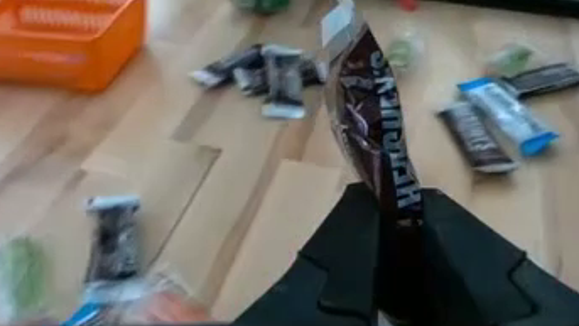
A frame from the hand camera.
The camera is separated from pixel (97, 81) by 17.5 in.
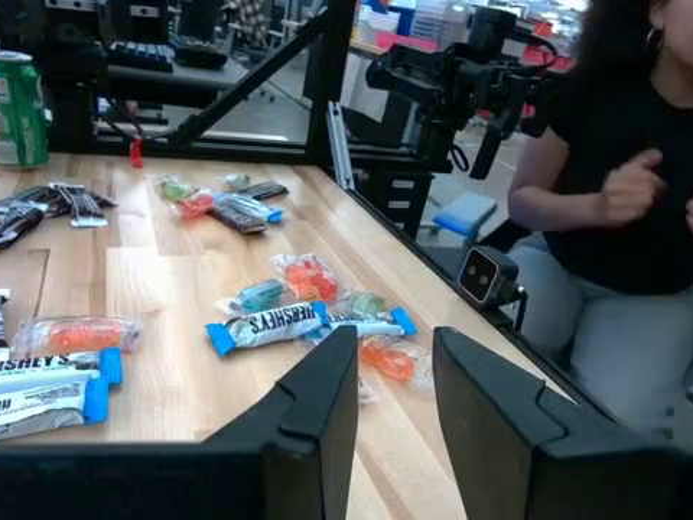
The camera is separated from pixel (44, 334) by 12.4 in.
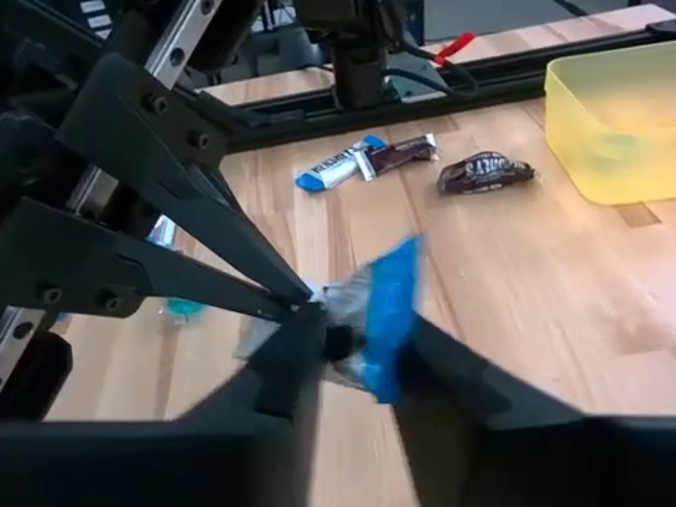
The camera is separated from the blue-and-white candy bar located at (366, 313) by 3.6 in.
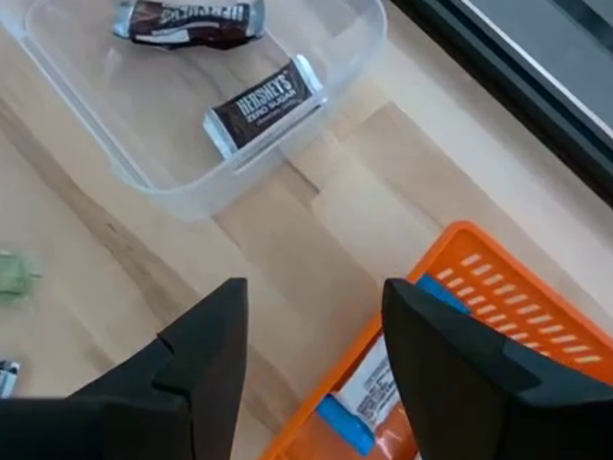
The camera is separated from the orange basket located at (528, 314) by 8.9 in.
